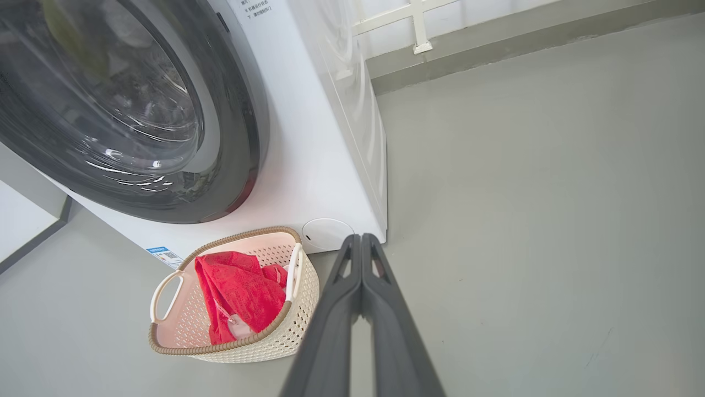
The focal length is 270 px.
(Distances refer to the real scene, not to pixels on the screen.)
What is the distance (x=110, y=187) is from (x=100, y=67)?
0.193 meters

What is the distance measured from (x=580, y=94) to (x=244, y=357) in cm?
93.0

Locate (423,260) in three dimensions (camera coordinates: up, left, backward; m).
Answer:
(-0.109, -0.131, -0.484)

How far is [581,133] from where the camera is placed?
565mm

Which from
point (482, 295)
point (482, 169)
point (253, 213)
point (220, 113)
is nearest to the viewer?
point (220, 113)

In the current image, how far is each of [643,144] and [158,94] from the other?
84.3 centimetres

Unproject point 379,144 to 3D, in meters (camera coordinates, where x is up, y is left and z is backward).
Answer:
(0.122, -0.063, -0.591)

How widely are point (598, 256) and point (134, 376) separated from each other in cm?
86.2

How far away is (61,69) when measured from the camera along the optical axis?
342 mm

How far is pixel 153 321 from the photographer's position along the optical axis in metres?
0.448

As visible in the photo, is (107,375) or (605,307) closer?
(605,307)

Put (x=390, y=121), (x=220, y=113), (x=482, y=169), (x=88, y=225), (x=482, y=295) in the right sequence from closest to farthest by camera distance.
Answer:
(x=220, y=113)
(x=482, y=295)
(x=482, y=169)
(x=390, y=121)
(x=88, y=225)

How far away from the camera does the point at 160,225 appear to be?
1.775ft

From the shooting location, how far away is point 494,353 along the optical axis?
0.349 m

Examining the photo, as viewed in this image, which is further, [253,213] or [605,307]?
[253,213]

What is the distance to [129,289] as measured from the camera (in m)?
0.734

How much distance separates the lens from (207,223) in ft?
1.712

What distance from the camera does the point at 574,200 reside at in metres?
0.464

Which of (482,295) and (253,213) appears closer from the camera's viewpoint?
(482,295)

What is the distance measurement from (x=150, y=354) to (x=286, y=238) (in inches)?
15.53

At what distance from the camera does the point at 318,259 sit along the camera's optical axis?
560 millimetres

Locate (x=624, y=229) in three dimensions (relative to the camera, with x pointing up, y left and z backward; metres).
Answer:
(-0.045, -0.425, -0.399)

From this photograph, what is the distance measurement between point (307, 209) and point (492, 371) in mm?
352
